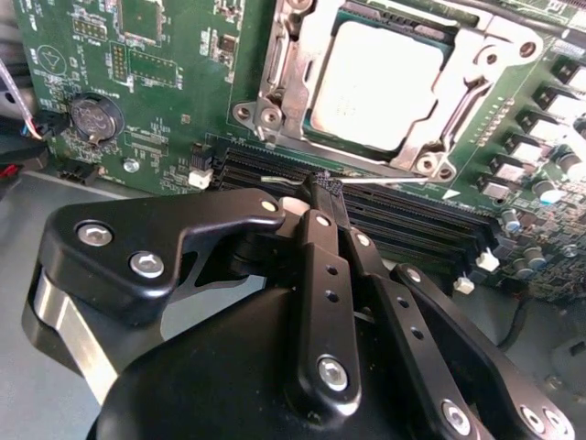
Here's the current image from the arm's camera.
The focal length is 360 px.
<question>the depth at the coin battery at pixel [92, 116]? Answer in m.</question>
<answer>0.163 m</answer>
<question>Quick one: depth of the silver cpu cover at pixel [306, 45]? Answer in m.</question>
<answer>0.129 m</answer>
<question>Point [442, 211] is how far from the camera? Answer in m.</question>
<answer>0.175 m</answer>
